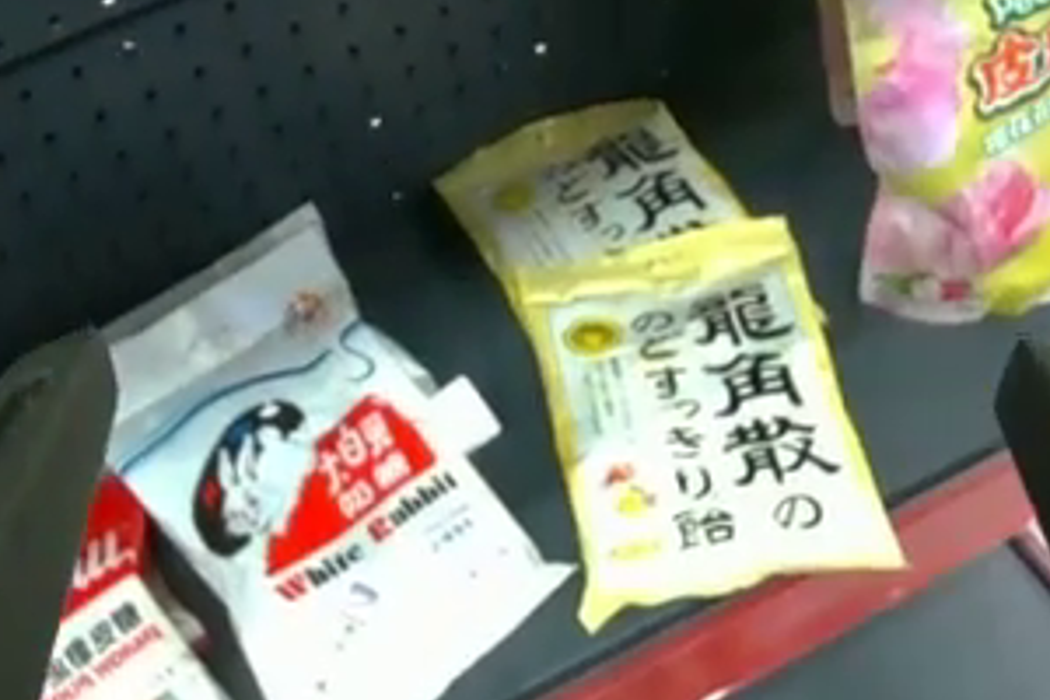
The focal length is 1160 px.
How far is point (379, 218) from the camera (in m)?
0.630
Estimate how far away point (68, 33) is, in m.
0.497
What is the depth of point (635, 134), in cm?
61.7
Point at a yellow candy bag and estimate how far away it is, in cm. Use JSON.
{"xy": [708, 442], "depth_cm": 49.9}
